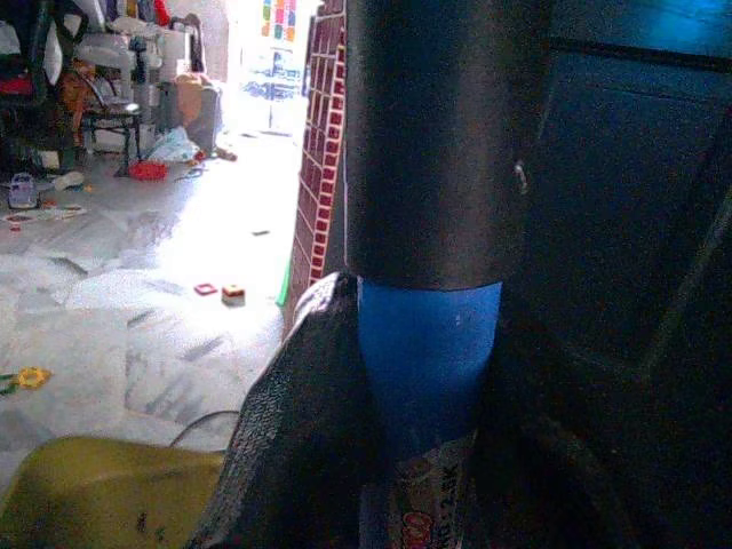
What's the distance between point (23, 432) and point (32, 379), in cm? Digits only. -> 19.1
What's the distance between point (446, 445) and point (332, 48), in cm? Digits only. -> 59.5
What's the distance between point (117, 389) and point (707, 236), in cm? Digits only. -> 127.6
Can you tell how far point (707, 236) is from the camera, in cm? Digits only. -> 47.0
